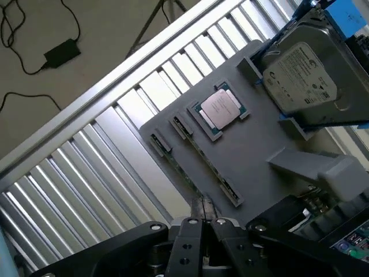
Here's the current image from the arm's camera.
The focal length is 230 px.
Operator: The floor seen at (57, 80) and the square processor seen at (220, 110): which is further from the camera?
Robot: I'd go with the floor.
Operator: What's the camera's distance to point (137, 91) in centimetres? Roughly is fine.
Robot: The camera is 32 centimeters from point (137, 91).
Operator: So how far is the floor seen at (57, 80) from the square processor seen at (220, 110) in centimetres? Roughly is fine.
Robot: Just about 132 centimeters.
